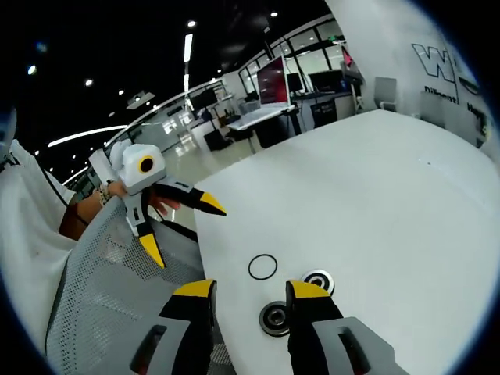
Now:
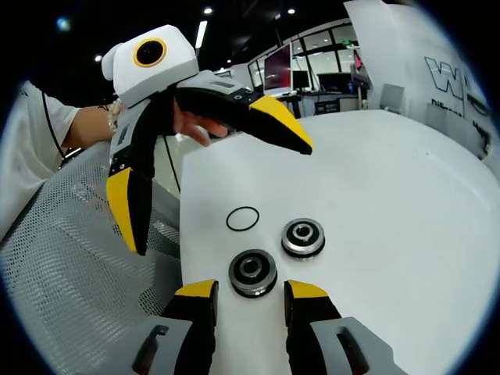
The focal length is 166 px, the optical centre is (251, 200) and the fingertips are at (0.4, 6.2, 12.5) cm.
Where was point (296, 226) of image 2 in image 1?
[311, 279]
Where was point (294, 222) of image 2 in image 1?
[308, 274]
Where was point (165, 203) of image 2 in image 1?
[182, 249]
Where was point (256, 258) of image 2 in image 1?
[280, 309]
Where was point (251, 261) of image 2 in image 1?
[276, 312]
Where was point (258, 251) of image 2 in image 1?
[281, 302]
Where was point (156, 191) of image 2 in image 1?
[170, 238]
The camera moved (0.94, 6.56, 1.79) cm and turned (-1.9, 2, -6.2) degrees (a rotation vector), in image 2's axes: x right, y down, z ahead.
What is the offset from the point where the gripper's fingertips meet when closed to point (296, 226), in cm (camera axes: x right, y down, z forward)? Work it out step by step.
Match in image 1: (311, 279)
Lens distortion: too large to triangulate
Estimated depth: about 15.3 cm
Right of the camera: about 4.3 cm
Down from the camera: about 2.5 cm
From the fingertips = (right, down, depth) - fingertips = (4.3, 2.5, 15.3) - (0.4, 6.2, 12.5) = (3.9, -3.7, 2.8) cm
Is that point where the fingertips would close? no
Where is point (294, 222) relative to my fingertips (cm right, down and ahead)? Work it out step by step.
Match in image 1: (308, 274)
Lens distortion: too large to triangulate
Estimated depth: about 16.2 cm
Right of the camera = (x - centre x) * depth / focal length = (294 - 251) * 16.2 / 166 = 4.2 cm
Down from the camera = (y - centre y) * depth / focal length = (222 - 200) * 16.2 / 166 = 2.1 cm
From the fingertips = (right, down, depth) - fingertips = (4.2, 2.1, 16.2) - (0.4, 6.2, 12.5) = (3.8, -4.1, 3.7) cm
Is that point where the fingertips would close? no
